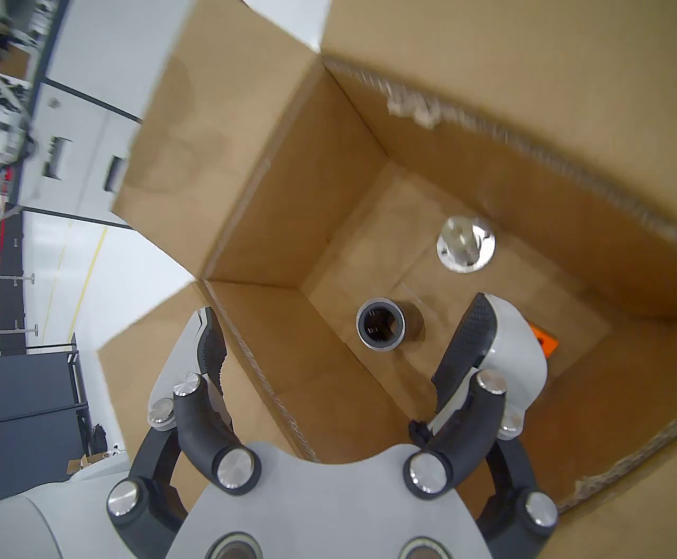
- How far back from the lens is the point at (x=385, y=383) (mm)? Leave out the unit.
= 319
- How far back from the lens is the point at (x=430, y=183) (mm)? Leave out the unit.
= 295
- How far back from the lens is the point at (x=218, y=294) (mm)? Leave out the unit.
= 267
